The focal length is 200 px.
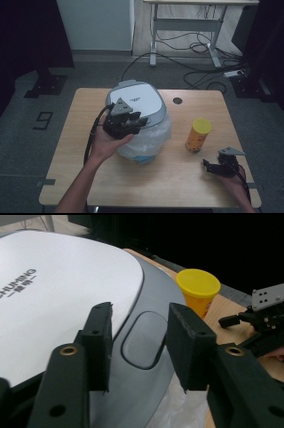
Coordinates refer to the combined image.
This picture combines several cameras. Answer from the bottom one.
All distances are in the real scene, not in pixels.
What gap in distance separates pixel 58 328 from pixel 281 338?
1.248ft

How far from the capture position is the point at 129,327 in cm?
12.1

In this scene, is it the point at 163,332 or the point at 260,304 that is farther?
the point at 260,304

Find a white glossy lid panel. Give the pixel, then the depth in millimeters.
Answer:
(14, 304), 123 millimeters

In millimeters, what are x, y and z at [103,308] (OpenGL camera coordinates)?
(-19, 6, -96)

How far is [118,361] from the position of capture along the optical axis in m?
0.105

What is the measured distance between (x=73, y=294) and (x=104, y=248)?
0.067 meters

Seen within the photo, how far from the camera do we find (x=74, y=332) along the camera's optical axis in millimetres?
103

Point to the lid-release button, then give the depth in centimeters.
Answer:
[144,337], 11.8 centimeters

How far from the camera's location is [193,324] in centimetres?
8.4

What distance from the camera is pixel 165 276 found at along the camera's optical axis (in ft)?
0.557

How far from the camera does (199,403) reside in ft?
1.161

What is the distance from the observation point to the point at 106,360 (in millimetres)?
77

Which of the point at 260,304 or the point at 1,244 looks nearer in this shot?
the point at 1,244

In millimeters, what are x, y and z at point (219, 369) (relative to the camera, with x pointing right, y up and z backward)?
(26, -16, -70)

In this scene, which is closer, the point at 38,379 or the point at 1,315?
the point at 38,379

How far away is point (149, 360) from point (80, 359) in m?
0.052

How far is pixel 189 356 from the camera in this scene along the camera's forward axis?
8.1cm

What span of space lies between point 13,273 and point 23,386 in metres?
0.113
